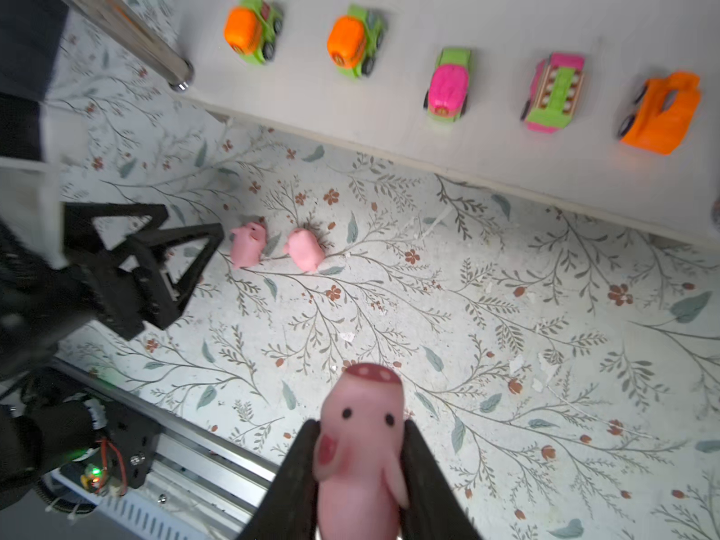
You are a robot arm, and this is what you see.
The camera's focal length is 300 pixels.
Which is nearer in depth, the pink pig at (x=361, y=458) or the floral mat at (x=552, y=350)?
The pink pig.
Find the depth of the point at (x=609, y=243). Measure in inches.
The camera is 10.4 in from the point at (x=609, y=243).
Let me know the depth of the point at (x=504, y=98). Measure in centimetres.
22.7 cm, roughly.
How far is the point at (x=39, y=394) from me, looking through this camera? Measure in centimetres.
Close to 39.0 cm.
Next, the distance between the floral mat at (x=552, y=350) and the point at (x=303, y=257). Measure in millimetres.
I'd say 242 mm.
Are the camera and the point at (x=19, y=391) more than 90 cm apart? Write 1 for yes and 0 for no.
0
